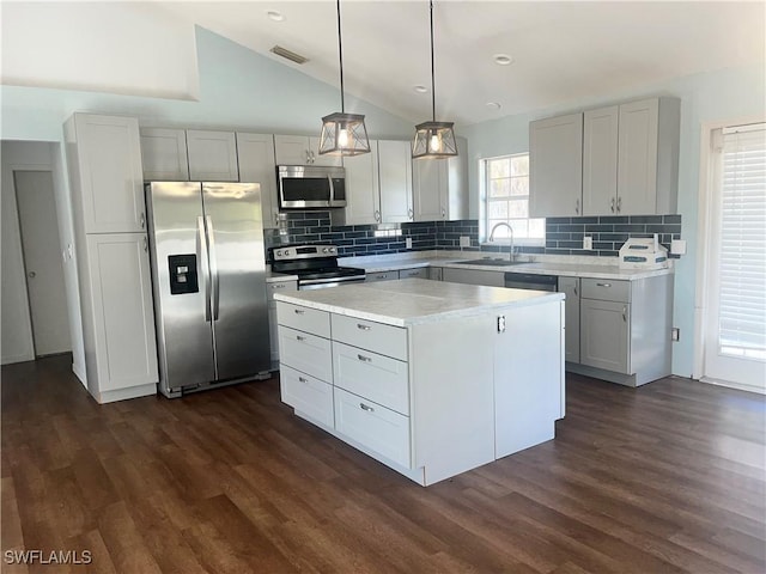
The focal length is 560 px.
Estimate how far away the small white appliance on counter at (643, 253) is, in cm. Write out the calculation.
Endpoints: (618, 252), (668, 251)
Actual span ≈ 40.3 cm
Span in the image = √((668 - 618)² + (252 - 251)²) = 50 px
Depth = focal length · actual span / span in the image = 560 · 40.3 / 50 = 451.4 cm
